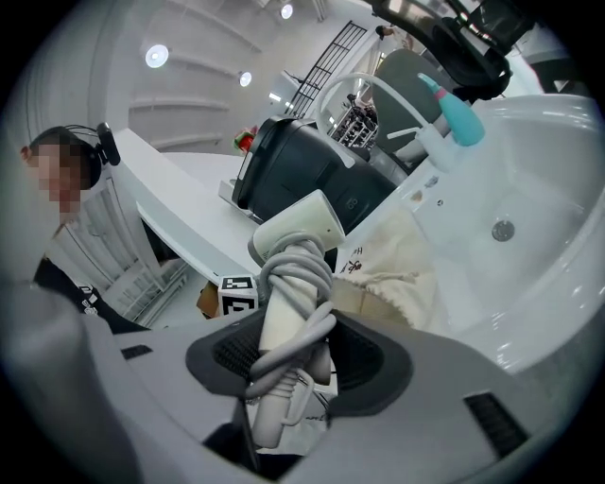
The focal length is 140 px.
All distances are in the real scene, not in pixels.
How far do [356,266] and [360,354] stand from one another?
0.741ft

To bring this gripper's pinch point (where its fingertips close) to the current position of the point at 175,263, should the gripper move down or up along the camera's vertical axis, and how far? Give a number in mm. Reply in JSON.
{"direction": "down", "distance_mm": 492}

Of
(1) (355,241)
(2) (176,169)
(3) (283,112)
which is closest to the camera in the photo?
(1) (355,241)

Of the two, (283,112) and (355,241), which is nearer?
(355,241)

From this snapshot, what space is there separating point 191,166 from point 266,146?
7.992 ft

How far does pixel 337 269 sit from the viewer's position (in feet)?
1.494

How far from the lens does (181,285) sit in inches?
118.34

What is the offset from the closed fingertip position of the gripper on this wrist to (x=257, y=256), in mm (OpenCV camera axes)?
(-37, -35, 36)

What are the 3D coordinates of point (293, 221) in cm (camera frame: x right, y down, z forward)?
(-0.7, -1.6, 13.1)

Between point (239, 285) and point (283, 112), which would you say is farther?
point (283, 112)

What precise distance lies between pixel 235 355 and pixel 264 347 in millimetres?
19

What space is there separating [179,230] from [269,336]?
2.263ft

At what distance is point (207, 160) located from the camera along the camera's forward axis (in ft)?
7.640

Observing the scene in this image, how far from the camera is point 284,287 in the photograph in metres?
0.101

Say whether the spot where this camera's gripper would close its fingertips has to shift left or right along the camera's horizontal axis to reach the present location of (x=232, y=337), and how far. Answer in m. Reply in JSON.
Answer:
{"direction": "left", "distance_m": 0.030}

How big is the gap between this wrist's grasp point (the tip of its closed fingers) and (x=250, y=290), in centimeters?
13.6

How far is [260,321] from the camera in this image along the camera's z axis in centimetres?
9.1

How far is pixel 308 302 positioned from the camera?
99 mm

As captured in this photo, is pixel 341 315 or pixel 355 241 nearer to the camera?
pixel 341 315

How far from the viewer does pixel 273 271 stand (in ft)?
0.355

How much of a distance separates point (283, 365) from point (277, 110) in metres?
7.087

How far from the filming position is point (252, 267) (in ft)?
1.742

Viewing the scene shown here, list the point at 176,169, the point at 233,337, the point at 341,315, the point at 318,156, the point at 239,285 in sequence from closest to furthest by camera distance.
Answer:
the point at 233,337
the point at 341,315
the point at 239,285
the point at 318,156
the point at 176,169

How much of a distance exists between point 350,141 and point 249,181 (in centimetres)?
590.7

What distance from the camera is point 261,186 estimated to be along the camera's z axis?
2.120 feet

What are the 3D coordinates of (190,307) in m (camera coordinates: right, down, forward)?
(-2.736, 1.700, 2.812)

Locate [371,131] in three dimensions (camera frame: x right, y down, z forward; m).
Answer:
(2.511, -3.843, 4.064)
